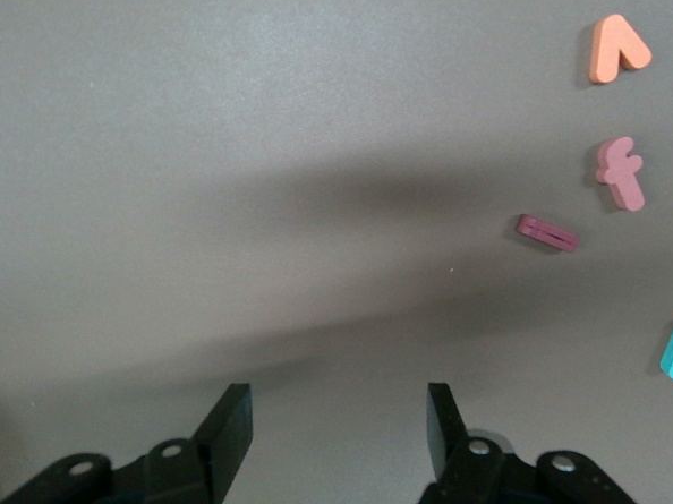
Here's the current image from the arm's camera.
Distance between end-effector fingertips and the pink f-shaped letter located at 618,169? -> 15.1 cm
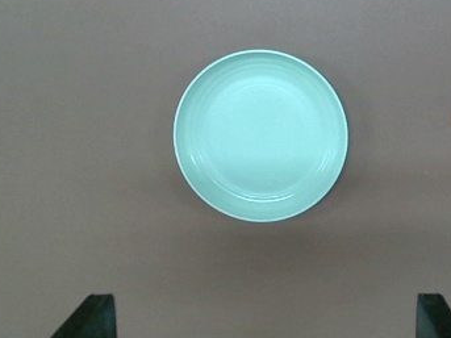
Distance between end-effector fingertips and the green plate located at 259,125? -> 43.2 cm
